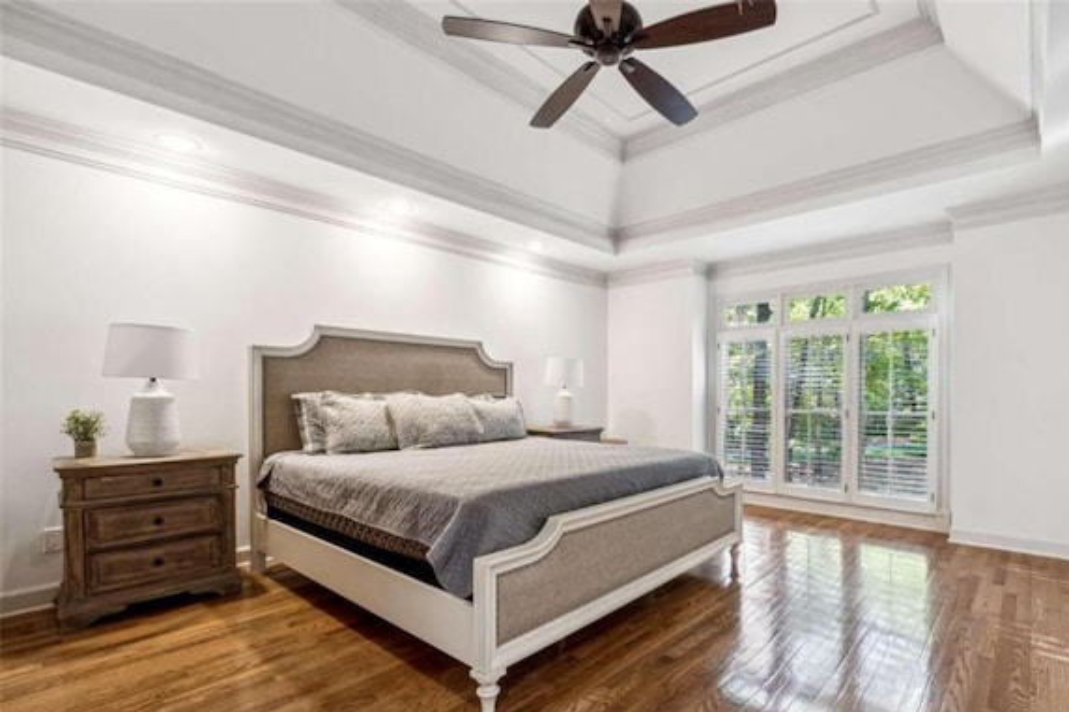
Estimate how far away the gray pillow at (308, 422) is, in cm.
333.6
